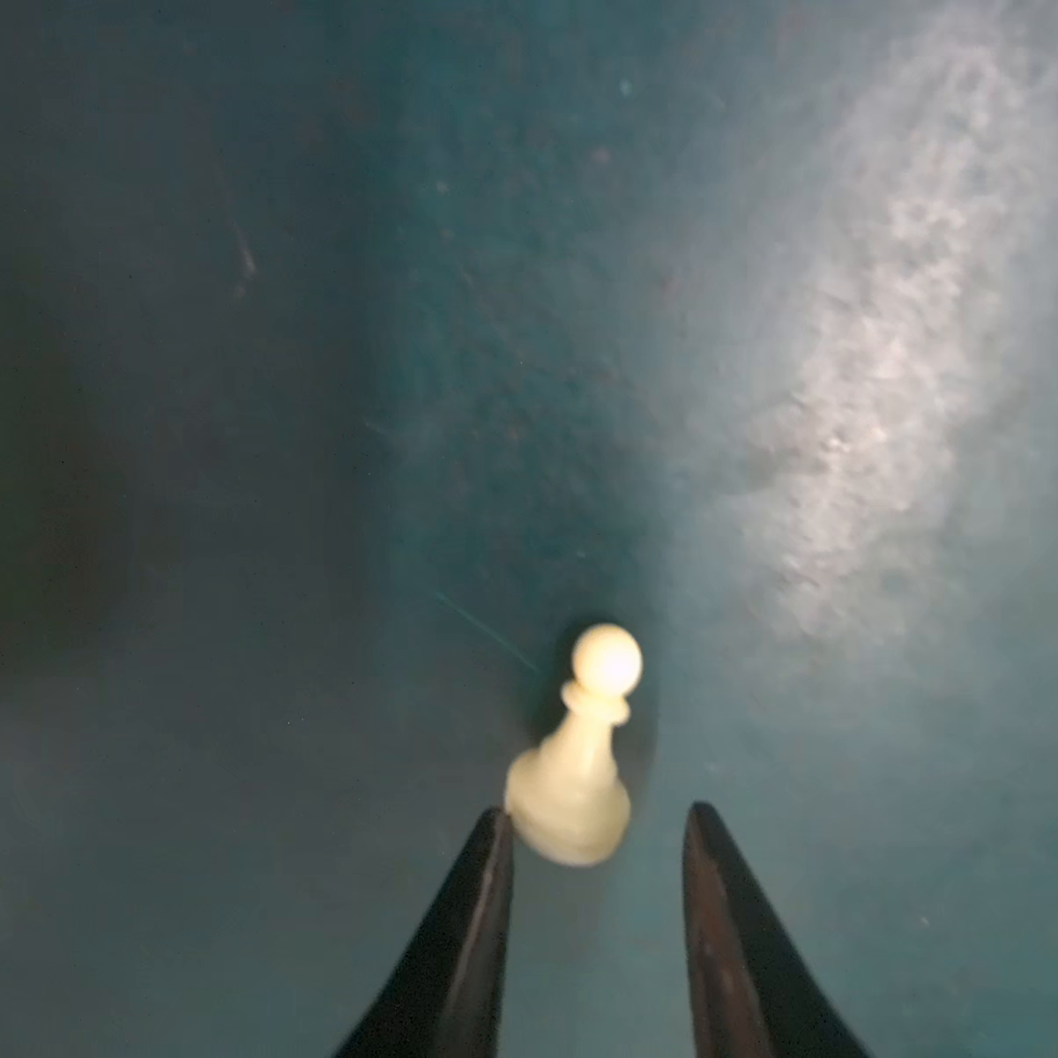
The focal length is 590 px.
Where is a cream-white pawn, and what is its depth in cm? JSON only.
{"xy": [567, 799], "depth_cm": 9.7}
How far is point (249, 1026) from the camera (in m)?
0.136
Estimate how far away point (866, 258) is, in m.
0.080
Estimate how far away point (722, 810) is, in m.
0.112
